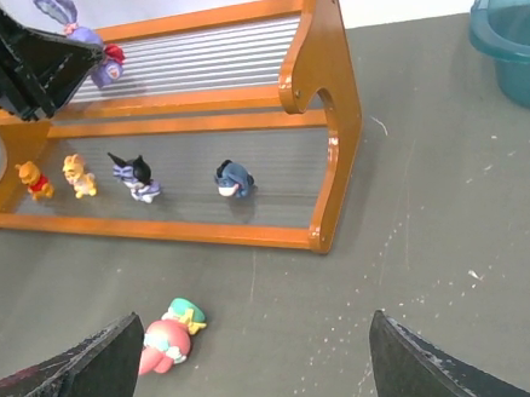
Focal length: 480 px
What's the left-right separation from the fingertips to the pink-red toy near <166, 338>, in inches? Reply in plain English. The side-to-side move that centers the gripper on the pink-red toy near <166, 338> is 3.3 inches to the left.
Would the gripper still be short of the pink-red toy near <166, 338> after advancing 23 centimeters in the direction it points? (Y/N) N.
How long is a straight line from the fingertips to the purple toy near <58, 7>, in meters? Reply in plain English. The Euclidean distance from the gripper fingertips to the purple toy near <58, 7> is 0.400 meters.
